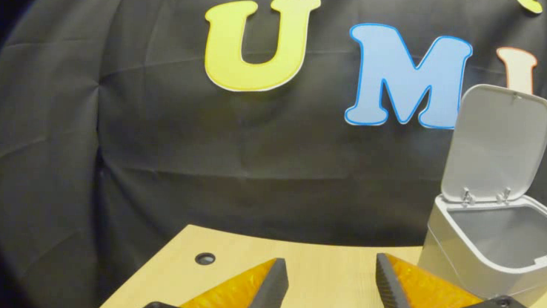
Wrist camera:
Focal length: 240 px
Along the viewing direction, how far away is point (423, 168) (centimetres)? 58.9
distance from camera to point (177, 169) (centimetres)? 75.4
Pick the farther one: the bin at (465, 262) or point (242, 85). point (242, 85)
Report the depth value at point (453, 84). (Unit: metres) 0.509
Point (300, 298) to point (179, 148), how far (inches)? 23.6
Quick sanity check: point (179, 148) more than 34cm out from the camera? Yes.
